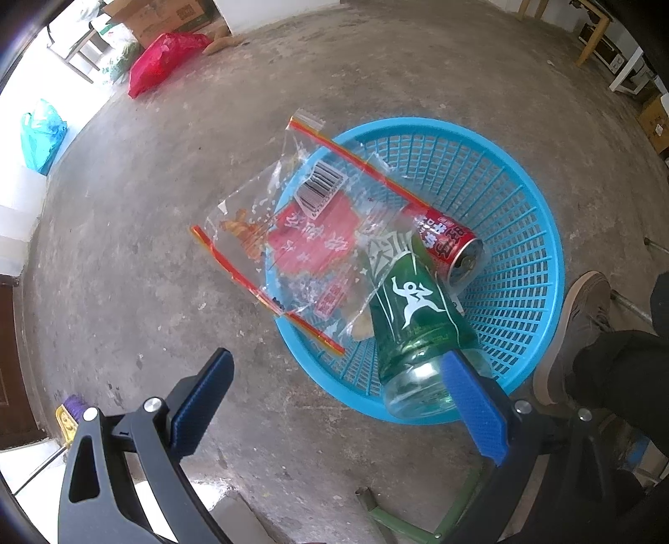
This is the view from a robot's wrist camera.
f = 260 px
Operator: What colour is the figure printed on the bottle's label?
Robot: White.
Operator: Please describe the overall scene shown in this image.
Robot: The wide-angle view looks down on a worn concrete floor, where a plastic basket holds a bottle, a can and a clear plastic package. Two gripper jaws extend into the foreground, and a person's shoe and dark trouser leg are visible at the right. Bags, a cardboard box and pieces of furniture appear around the edges of the room.
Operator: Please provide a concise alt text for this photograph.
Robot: A robotic or hand-held gripper is positioned over a basket of discarded packaging on a concrete floor.
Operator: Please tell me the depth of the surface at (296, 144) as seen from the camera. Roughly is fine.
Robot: 173 mm.
